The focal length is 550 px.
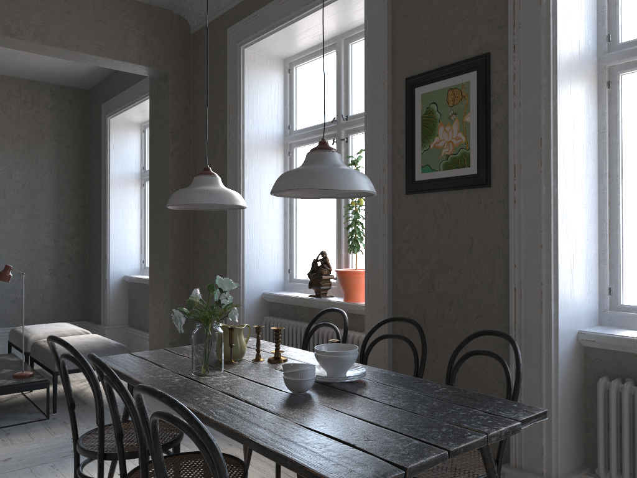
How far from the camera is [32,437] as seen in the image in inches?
143

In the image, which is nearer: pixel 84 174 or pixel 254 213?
pixel 254 213

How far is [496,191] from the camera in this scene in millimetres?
2504

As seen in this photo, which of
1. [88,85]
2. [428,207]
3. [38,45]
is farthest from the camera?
[88,85]

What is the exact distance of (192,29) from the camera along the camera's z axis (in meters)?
4.86

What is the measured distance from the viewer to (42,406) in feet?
14.2

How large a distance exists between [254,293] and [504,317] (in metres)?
2.25

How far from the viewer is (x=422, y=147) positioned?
9.29 feet

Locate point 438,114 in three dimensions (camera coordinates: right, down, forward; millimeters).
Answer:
(479, -620, 2752)

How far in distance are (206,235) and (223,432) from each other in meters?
3.15

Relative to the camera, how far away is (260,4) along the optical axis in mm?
4025

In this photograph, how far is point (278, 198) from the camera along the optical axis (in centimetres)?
439

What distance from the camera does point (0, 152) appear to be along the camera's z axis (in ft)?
21.5

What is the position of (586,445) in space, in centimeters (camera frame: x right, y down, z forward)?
(106, 90, 240)

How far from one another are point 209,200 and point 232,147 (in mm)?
1897

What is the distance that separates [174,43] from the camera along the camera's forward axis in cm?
479

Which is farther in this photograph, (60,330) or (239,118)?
(60,330)

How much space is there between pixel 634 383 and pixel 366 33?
2230 mm

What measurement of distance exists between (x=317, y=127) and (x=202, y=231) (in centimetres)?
140

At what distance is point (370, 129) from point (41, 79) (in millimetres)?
5501

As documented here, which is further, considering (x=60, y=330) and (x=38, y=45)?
(x=60, y=330)

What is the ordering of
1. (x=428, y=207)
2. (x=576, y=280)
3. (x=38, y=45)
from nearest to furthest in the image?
(x=576, y=280), (x=428, y=207), (x=38, y=45)

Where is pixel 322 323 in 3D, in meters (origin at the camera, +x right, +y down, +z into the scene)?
(-0.11, 0.48, 3.13)
